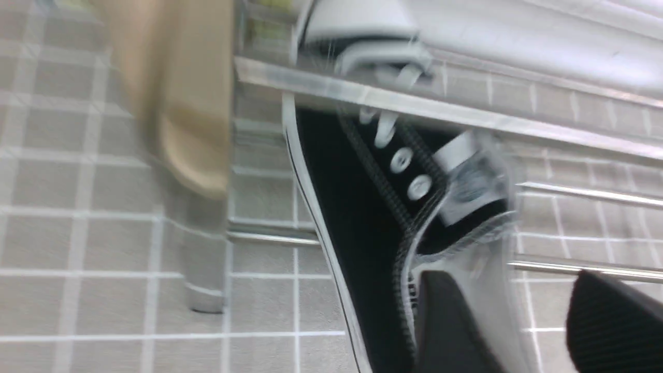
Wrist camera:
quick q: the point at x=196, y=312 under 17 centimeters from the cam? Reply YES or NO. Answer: NO
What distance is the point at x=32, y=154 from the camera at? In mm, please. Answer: 320
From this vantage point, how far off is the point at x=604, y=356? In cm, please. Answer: 10.2
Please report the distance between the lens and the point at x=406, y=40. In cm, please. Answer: 25.6
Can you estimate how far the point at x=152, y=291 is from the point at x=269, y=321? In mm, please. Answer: 80
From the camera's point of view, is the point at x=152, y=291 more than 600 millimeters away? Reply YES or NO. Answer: NO
